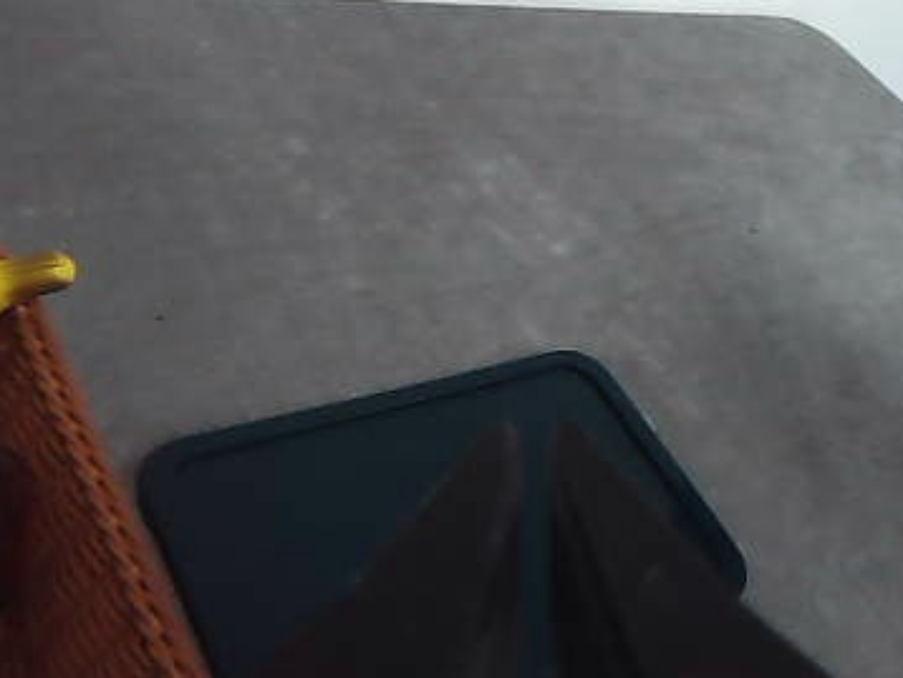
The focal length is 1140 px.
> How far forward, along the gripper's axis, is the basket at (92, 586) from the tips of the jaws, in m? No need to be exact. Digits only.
0.21
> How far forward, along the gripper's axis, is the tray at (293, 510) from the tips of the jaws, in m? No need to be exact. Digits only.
0.30
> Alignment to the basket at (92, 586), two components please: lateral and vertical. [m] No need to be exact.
0.15 left / 0.19 down
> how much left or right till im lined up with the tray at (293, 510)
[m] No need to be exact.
0.10 left
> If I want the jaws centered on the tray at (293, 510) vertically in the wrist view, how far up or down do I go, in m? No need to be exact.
0.23 down
